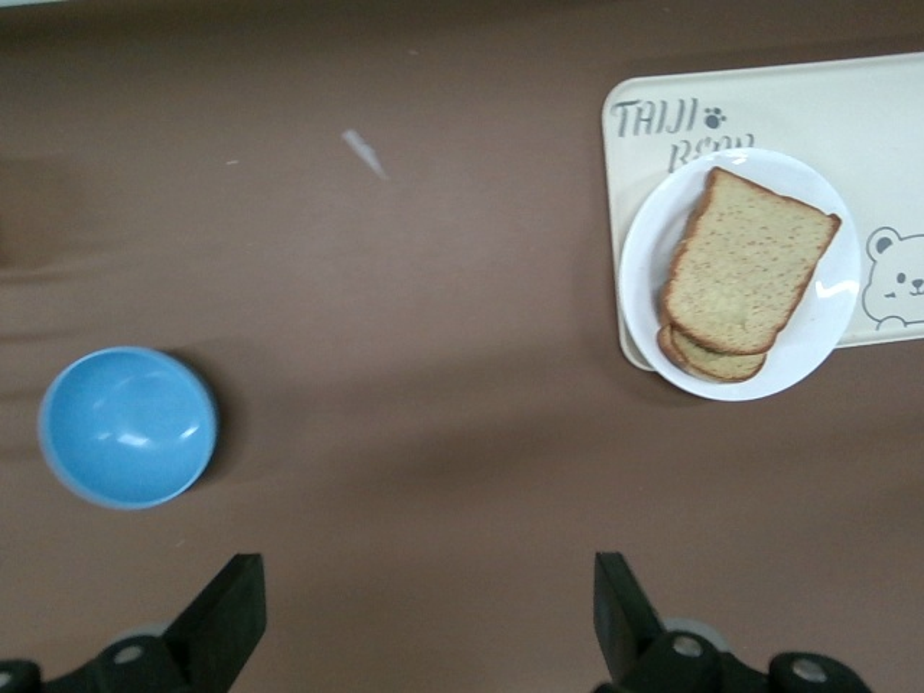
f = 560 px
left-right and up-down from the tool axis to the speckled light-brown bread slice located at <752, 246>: Right: 25 centimetres; up: 12 centimetres.
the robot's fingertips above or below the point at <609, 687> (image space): Above.
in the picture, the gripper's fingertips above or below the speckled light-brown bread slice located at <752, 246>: Below.
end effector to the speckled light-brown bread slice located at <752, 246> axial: 32 centimetres.
